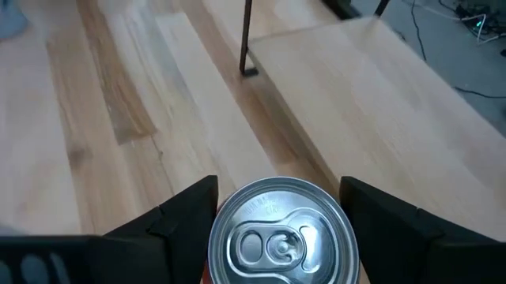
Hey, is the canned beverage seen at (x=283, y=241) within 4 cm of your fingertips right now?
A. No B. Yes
B.
